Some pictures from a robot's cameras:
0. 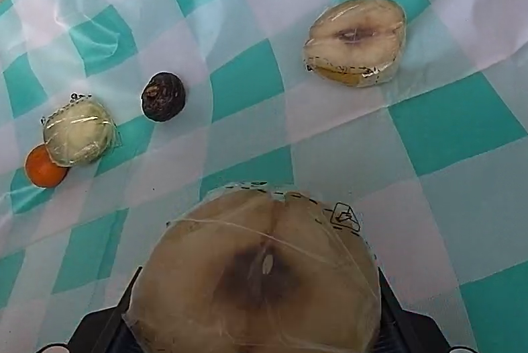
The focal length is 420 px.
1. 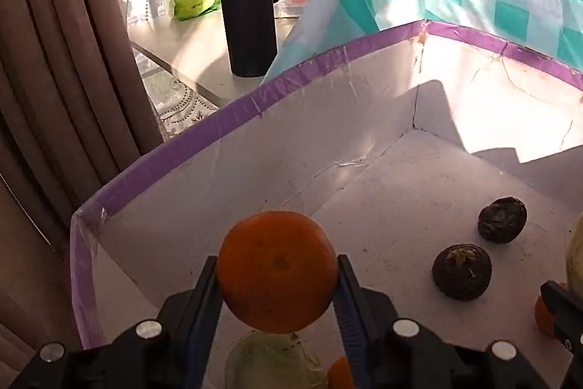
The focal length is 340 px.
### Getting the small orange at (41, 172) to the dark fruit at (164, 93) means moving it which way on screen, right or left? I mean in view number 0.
right

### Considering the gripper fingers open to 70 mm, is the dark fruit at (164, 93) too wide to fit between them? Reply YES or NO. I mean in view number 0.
NO.

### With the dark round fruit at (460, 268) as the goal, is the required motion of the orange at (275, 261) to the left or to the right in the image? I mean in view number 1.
right

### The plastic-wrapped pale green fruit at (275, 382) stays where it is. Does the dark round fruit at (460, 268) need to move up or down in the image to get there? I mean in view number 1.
down

